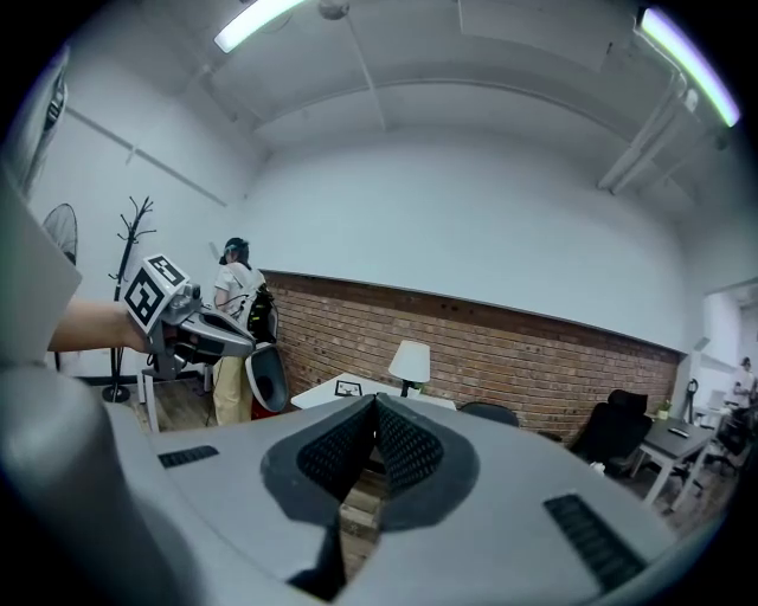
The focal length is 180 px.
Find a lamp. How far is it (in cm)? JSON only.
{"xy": [409, 365], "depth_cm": 82.4}
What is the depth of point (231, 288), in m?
0.90
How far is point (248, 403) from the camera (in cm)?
105.8
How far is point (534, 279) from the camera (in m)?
0.92
